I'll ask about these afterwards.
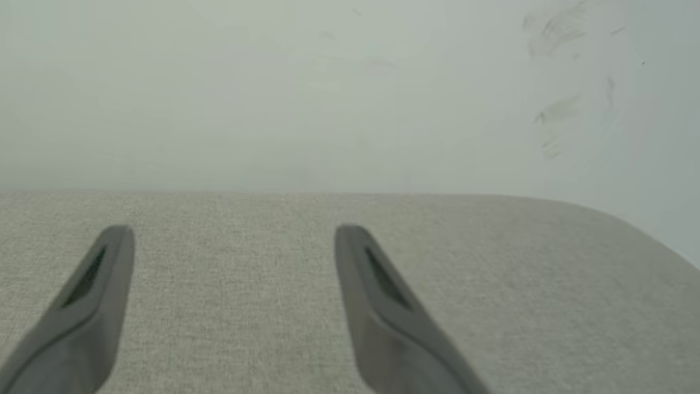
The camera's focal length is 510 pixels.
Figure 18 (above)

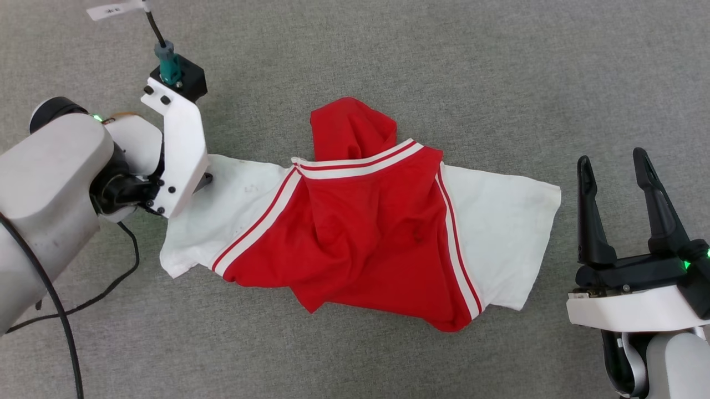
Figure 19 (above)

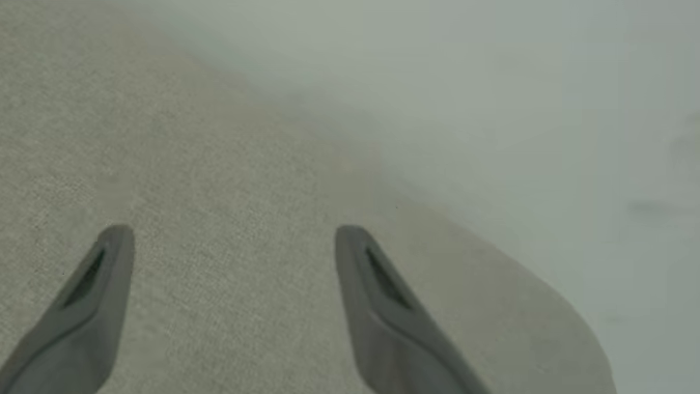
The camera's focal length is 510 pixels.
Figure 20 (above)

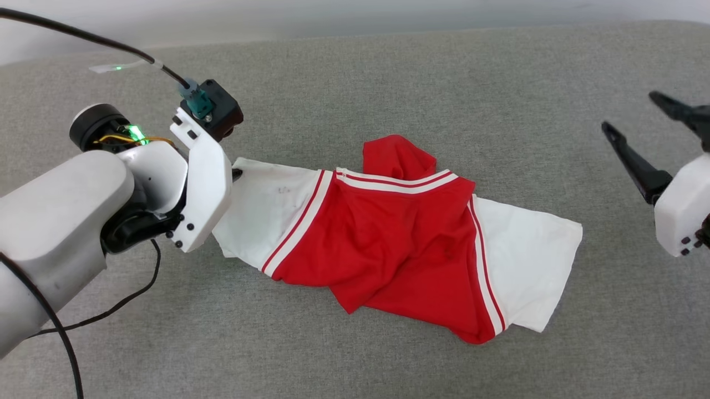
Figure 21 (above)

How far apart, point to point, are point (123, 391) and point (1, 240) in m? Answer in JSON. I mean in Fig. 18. {"answer_m": 0.165}
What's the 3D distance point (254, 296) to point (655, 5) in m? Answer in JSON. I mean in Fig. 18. {"answer_m": 0.548}
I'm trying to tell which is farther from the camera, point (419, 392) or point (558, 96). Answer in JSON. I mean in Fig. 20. {"answer": "point (558, 96)"}
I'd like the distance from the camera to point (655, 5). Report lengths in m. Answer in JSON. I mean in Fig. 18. {"answer_m": 0.603}
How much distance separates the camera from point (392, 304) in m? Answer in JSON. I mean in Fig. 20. {"answer_m": 0.088}
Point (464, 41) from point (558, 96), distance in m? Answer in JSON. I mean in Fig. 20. {"answer_m": 0.102}
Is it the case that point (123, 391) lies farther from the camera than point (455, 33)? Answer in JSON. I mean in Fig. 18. {"answer": false}
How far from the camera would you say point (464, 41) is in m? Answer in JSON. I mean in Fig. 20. {"answer_m": 0.503}
